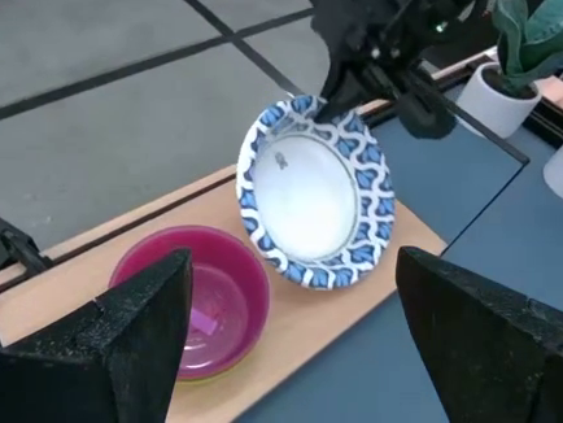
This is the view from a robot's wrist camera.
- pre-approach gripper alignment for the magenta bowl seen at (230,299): Left 0.03 m; down 0.14 m
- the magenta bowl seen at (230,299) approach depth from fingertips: 0.20 m
